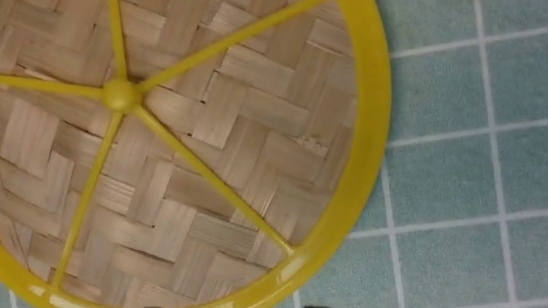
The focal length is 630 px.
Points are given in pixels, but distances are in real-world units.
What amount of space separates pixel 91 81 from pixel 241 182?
81mm

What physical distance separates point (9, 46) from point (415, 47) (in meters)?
0.179

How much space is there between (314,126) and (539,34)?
0.323 ft

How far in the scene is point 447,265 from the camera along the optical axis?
0.914 ft

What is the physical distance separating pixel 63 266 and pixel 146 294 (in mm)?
41

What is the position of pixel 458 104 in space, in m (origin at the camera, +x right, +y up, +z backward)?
(0.077, 0.020, -0.277)

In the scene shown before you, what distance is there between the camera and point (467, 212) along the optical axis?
278 mm

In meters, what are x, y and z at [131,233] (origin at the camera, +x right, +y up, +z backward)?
(-0.065, -0.036, -0.280)

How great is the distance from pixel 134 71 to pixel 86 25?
0.098 feet

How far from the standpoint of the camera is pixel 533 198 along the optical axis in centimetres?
27.7

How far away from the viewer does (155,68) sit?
10.91 inches

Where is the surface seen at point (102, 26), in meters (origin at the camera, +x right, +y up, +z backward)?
(-0.076, 0.056, -0.278)

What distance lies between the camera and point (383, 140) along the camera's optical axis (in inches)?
10.70

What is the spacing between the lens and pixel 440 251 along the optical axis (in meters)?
0.278

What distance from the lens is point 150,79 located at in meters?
0.274

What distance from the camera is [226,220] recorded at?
27.6cm

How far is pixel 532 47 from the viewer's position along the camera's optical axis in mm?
275

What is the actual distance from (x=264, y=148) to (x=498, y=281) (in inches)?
4.57
